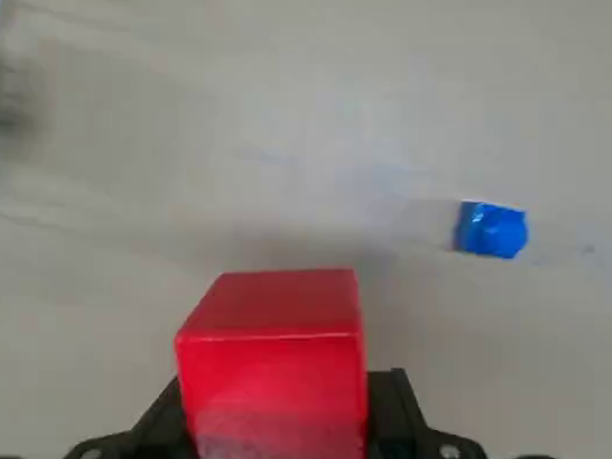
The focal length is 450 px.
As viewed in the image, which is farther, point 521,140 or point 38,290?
point 38,290

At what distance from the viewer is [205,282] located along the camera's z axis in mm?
328

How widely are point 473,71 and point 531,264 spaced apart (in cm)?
14.1

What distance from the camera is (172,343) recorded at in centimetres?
33.4

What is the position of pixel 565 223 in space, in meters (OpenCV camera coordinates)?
(0.182, -0.004, 0.307)

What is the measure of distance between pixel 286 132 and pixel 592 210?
220 mm

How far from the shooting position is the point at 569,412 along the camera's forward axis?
0.318 metres

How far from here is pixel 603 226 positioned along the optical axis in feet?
1.002

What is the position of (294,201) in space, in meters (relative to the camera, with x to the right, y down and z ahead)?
(-0.008, -0.020, 0.319)

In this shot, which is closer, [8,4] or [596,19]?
[596,19]

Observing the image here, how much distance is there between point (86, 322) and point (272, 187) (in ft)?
0.571

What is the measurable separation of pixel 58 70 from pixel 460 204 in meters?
0.300

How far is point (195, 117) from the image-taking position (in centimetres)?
32.0

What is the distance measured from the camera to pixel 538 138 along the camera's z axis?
0.304 metres

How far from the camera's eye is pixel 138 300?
333 millimetres

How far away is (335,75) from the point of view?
0.311 meters
